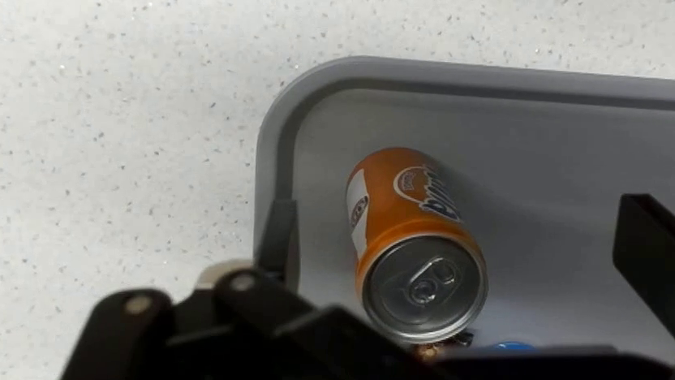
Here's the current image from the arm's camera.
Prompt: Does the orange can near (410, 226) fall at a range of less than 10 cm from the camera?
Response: nope

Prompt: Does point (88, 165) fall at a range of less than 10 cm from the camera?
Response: nope

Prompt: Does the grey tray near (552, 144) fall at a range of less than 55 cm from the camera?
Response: yep

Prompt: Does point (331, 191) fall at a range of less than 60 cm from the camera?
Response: yep

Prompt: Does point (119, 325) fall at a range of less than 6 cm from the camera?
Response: nope

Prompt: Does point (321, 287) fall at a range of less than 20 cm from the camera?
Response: nope

